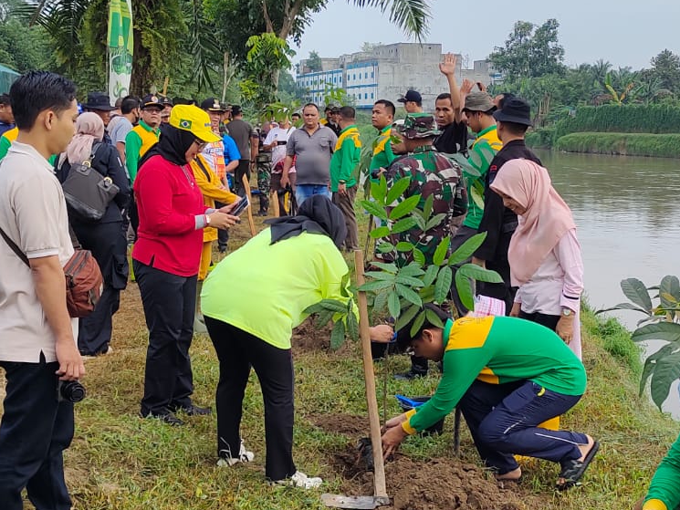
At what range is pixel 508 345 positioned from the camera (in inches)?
175

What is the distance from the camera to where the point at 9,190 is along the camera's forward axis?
3.31 m

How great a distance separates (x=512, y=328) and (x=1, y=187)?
2452mm

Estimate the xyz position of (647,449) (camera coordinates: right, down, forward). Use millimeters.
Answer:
(1817, 1149, 5251)

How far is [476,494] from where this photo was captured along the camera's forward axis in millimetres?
4352

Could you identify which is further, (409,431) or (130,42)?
(130,42)

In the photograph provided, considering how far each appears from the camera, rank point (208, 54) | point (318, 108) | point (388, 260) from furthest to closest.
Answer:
point (208, 54) > point (318, 108) > point (388, 260)

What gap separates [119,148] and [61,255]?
5.22 meters

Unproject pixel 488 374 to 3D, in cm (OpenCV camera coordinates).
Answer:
(77, 62, 463)

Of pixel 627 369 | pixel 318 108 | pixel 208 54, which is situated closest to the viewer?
pixel 627 369

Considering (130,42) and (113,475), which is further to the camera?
(130,42)

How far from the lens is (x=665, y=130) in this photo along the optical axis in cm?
4783

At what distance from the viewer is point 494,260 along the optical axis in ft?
19.7

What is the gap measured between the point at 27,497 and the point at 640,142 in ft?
155

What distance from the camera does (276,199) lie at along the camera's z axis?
42.3 ft

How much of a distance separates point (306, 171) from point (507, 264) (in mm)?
3832

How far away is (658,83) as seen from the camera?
205 ft

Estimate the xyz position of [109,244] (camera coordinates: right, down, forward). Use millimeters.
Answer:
(-1569, -70, 6237)

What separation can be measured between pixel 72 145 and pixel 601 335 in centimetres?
553

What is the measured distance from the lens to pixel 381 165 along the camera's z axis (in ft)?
23.7

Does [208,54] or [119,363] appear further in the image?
[208,54]

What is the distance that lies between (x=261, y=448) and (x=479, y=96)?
2892mm

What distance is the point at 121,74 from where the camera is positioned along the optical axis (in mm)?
7108
